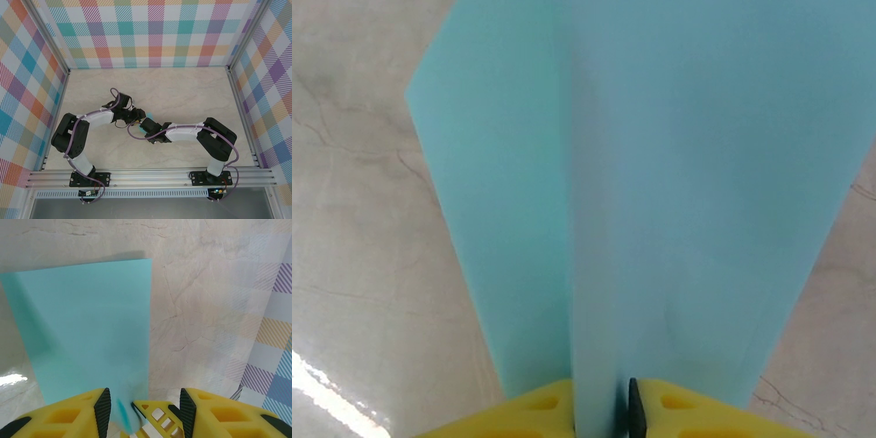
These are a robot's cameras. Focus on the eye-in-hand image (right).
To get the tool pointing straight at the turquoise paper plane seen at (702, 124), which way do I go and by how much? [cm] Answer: right by 2.0, up by 4.9
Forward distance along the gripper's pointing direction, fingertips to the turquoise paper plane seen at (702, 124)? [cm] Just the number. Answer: 3.2
